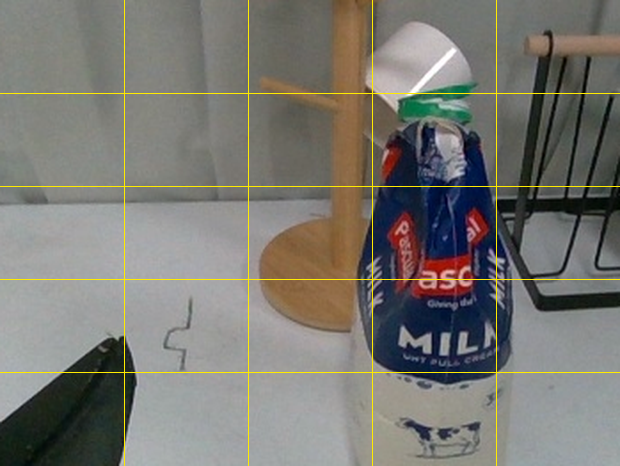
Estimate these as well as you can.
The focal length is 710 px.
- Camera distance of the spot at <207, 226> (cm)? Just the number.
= 59.4
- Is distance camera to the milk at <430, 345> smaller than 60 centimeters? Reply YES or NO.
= YES.
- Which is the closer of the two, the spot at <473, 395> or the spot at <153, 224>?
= spot at <473, 395>
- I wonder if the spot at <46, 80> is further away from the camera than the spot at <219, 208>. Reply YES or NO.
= NO.
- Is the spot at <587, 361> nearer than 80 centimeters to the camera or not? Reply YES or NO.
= YES.
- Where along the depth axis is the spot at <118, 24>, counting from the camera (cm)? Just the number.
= 50.7
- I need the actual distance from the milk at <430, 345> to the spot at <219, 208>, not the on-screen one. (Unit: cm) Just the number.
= 36.4
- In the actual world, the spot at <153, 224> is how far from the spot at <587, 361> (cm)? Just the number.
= 35.1
